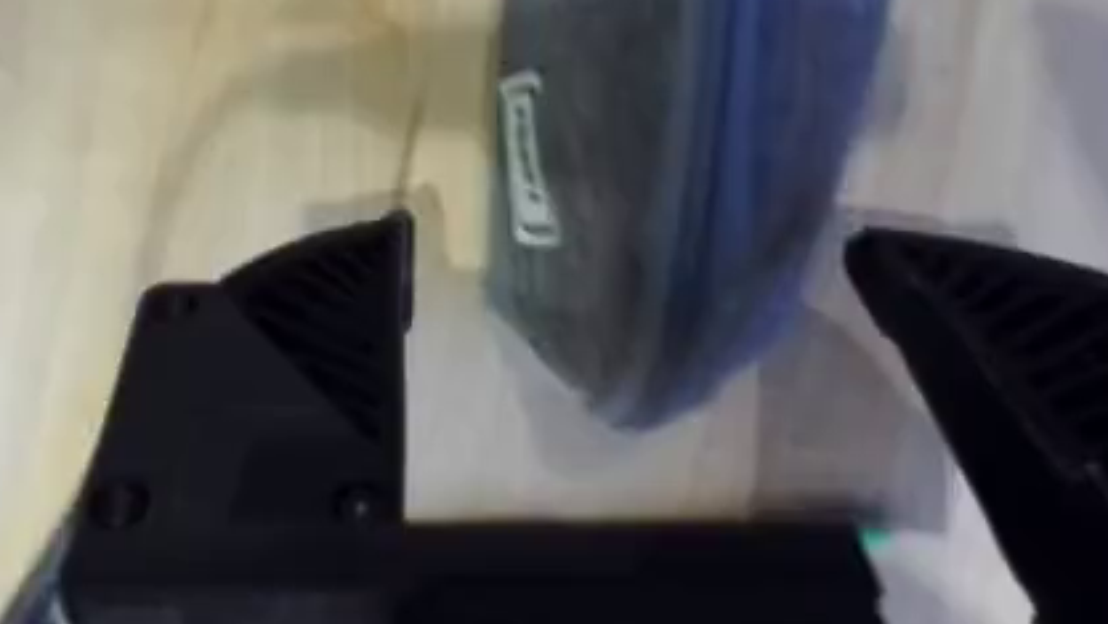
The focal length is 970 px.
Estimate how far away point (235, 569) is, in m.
0.108
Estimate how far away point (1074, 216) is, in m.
0.237
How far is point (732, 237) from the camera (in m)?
0.180
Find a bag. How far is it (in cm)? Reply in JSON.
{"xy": [702, 17], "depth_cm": 17.8}
